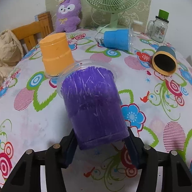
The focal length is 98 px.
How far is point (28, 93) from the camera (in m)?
0.163
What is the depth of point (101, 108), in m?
0.080
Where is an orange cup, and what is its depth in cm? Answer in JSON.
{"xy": [56, 53], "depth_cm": 14.4}
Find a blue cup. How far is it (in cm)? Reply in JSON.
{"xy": [117, 39], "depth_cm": 22.0}
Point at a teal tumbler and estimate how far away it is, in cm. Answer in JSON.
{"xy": [164, 61], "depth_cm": 21.4}
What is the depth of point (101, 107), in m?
0.080
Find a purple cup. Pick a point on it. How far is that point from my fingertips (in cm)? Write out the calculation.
Where the fingertips would meet: pixel (100, 127), depth: about 13.1 cm
Purple cup: pixel (93, 106), depth: about 8.0 cm
Ahead = object depth - fingertip depth = 8.0 - 13.1 = -5.1 cm
Right of the fingertips: about -0.6 cm
Down from the fingertips: about -3.2 cm
Straight-line distance = sqrt(ahead^2 + right^2 + down^2) = sqrt((-5.1)^2 + (-0.6)^2 + (-3.2)^2) = 6.1 cm
